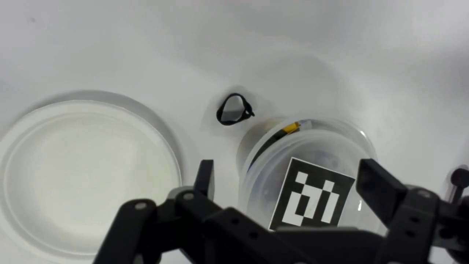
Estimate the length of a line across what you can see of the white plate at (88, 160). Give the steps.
Actual size: about 14.3 cm
Opposite edges: (4, 231), (142, 118)
Size in pixels = sqrt((142 - 4)^2 + (231 - 118)^2) = 178 px
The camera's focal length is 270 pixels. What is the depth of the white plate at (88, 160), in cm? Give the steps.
Depth = focal length * actual size / size in pixels = 270 * 14.3 / 178 = 21.7 cm
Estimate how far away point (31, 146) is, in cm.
21.7
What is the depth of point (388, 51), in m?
0.279
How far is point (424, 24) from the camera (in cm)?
28.1
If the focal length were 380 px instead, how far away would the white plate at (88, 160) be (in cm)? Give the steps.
Depth = focal length * actual size / size in pixels = 380 * 14.3 / 178 = 30.5 cm
